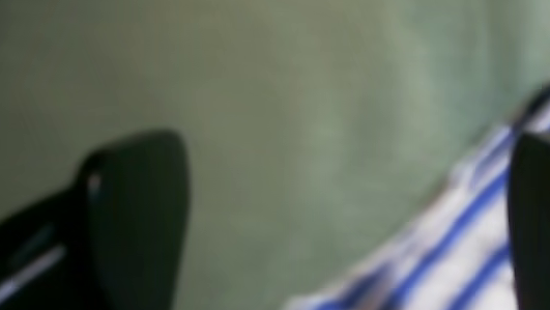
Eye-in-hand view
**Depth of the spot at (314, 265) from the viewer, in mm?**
Around 156 mm.

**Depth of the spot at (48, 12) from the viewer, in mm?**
Around 184 mm.

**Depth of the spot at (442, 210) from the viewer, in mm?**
Around 164 mm.

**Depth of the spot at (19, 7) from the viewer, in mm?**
Around 184 mm.

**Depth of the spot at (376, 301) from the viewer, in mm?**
Around 152 mm.

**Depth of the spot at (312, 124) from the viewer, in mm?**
Around 174 mm.

